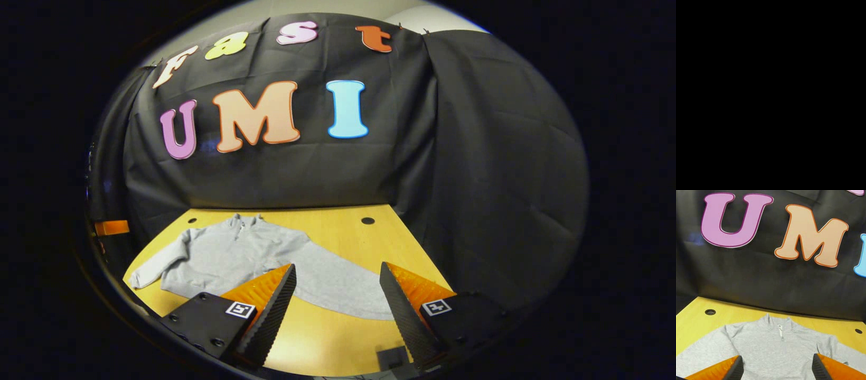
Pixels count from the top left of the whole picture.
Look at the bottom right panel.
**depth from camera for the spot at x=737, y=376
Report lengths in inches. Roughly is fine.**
I'd estimate 4 inches.

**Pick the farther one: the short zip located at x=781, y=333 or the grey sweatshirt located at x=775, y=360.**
The short zip is deeper.

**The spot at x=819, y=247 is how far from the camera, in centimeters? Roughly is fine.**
About 59 centimeters.

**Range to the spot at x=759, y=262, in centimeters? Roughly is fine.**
About 60 centimeters.

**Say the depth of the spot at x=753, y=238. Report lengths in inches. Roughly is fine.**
Estimated at 22 inches.

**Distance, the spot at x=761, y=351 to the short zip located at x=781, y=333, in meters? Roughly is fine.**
I get 0.14 meters.

